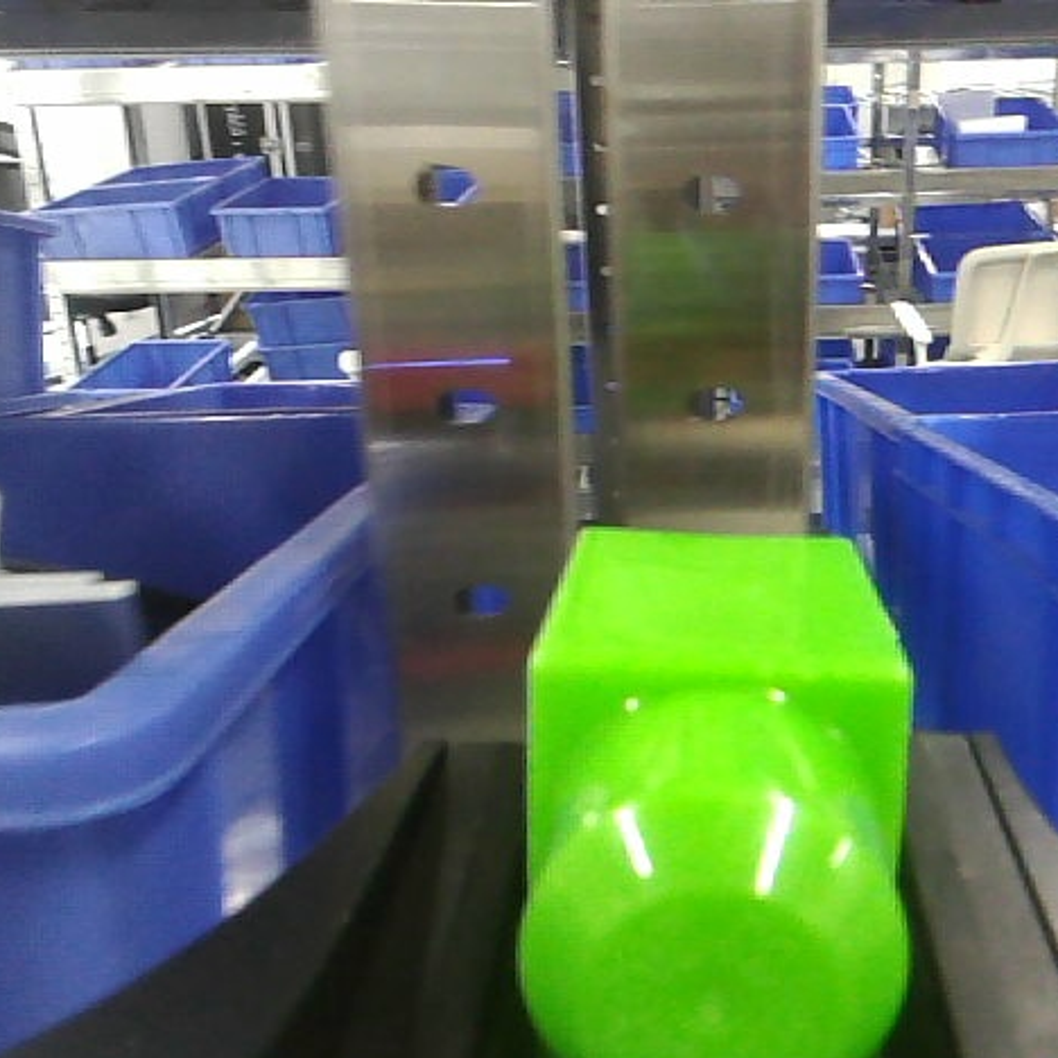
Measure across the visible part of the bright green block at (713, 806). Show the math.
Real span ~ 3.2 cm
Edge pixels: (528, 805), (906, 808)
Apparent span = sqrt((906 - 528)**2 + (808 - 805)**2) = 378 px
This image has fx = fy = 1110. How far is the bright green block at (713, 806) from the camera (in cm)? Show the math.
Distance = focal length * real span / apparent span = 1110 * 3.2 / 378 = 9.4 cm
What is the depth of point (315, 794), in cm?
30.6
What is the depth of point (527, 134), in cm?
24.4
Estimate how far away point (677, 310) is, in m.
0.261
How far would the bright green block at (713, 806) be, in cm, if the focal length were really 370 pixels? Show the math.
Distance = focal length * real span / apparent span = 370 * 3.2 / 378 = 3.1 cm
